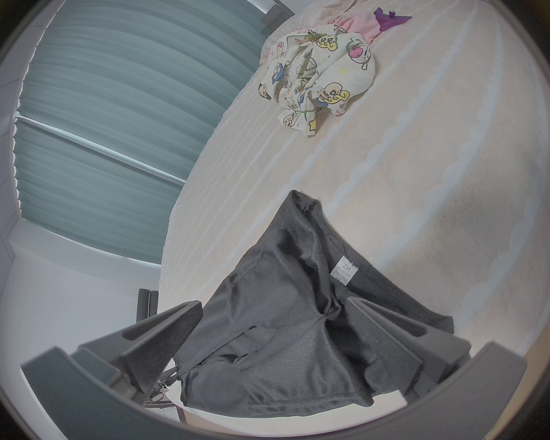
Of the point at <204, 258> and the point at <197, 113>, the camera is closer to the point at <204, 258>.
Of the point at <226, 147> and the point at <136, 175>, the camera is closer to the point at <226, 147>.
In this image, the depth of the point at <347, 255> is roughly 0.140m.
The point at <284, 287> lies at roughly 0.151m from the camera.
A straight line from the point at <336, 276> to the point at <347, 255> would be 0.022m long.
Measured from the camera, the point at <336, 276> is 0.140m away.
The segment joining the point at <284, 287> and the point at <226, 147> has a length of 0.564m.
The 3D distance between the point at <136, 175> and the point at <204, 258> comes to 1.618m.
